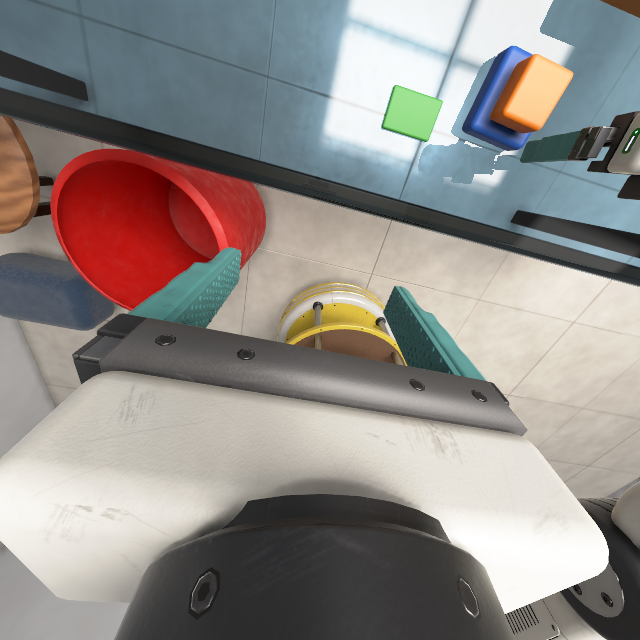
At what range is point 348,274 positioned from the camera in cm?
125.3

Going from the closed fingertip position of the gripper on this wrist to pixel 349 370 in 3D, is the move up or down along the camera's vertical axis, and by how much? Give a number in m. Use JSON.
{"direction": "down", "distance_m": 0.041}

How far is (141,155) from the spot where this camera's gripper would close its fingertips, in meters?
0.607

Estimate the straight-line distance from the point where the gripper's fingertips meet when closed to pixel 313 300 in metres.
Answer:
0.933

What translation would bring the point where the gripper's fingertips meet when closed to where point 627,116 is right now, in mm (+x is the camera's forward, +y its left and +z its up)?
(46, -283, 159)

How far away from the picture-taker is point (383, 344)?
929mm

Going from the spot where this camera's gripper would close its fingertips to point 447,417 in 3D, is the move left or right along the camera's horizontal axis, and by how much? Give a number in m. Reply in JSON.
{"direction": "right", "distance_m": 0.036}

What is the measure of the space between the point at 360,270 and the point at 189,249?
0.802 m

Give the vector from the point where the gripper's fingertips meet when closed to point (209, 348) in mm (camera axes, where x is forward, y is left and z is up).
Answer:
(-117, 27, -34)

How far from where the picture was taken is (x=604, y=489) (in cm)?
236.9

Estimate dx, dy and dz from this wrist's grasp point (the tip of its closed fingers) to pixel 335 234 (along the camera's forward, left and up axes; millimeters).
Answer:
(970, -73, 366)

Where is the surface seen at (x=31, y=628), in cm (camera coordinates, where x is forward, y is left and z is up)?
(134.8, 154.9, -165.6)

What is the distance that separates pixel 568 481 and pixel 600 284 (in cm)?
210.1

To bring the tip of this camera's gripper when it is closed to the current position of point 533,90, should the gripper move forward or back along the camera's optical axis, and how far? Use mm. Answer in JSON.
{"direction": "forward", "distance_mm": 119}

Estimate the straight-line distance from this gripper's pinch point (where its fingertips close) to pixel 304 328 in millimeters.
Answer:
998

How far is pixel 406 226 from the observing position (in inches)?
44.79

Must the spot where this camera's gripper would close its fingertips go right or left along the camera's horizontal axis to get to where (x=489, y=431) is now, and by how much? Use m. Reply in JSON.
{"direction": "right", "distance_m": 0.046}

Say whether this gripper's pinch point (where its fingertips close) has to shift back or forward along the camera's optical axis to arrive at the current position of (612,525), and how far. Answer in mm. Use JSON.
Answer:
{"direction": "forward", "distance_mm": 41}

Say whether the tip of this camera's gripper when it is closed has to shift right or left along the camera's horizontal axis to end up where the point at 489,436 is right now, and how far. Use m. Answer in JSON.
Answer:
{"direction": "right", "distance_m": 0.045}

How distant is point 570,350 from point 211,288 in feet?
6.882
